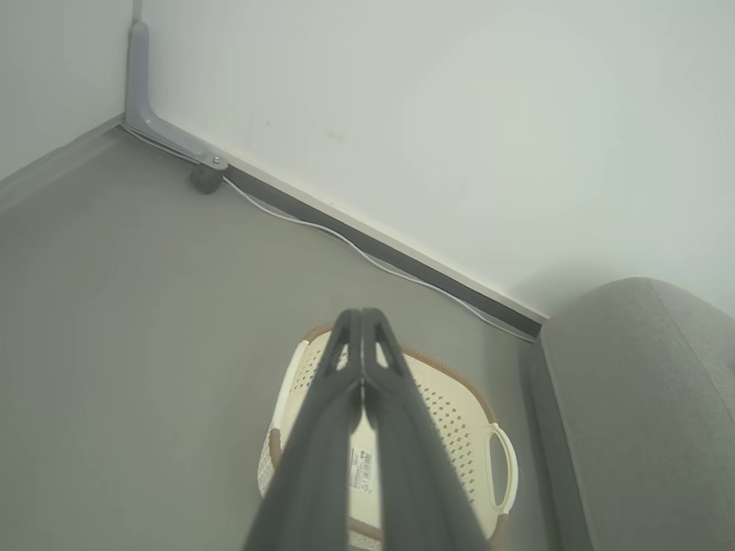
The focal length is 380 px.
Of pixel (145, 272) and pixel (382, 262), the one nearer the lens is pixel (145, 272).
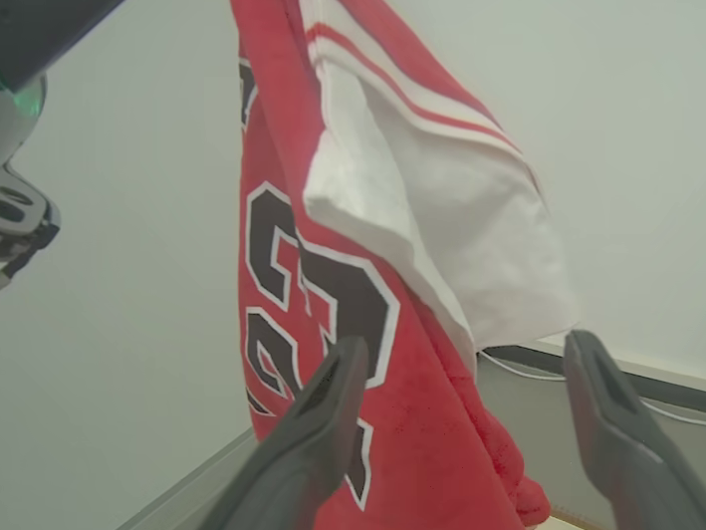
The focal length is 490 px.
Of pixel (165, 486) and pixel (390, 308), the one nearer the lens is pixel (390, 308).
